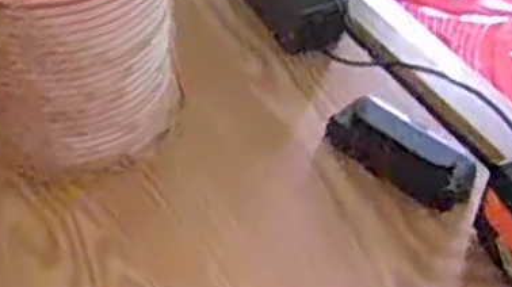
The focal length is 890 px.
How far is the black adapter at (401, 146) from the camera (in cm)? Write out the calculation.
Edges: (335, 113), (469, 198)
Physical size ≈ 11.7 cm
Size in the image = √((469 − 335)² + (198 − 113)²) = 159 px
Distance = focal length × physical size ÷ size in the image = 890 × 11.7 ÷ 159 = 65.5 cm
